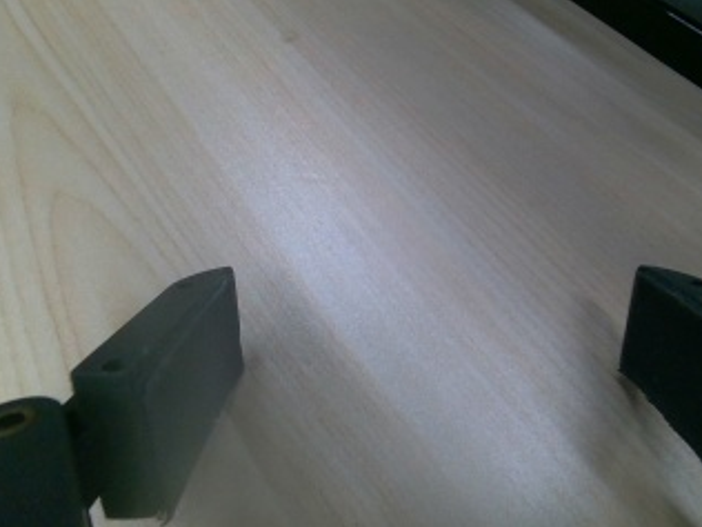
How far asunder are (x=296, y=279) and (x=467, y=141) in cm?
6.0

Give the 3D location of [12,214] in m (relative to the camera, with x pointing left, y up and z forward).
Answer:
(0.087, 0.013, 0.130)

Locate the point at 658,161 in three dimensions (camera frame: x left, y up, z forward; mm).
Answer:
(-81, 27, 121)

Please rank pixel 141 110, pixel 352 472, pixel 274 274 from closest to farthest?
pixel 352 472 → pixel 274 274 → pixel 141 110

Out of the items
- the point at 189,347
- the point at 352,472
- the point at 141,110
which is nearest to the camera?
the point at 189,347

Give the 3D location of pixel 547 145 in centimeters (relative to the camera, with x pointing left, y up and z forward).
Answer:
(-5.3, 3.2, 12.7)

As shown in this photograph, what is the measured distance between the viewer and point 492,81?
14.0 centimetres

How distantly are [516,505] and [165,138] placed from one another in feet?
0.413

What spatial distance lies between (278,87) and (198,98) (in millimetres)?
24

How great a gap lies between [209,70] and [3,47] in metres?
0.071

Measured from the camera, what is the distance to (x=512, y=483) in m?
0.089

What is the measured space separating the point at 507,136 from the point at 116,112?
0.113 m

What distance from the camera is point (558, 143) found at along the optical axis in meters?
0.127

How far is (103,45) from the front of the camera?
0.530 ft

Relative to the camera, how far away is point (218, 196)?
0.128m

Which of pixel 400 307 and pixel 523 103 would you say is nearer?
pixel 400 307

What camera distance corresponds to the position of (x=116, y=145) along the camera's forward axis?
13.9 cm

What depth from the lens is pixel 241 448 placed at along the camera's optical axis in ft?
0.319

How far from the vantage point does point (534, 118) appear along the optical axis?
0.131 m

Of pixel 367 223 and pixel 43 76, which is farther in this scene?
pixel 43 76

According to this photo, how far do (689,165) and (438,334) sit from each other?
82 millimetres

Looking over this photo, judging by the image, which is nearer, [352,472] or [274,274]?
[352,472]

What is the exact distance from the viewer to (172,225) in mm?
124
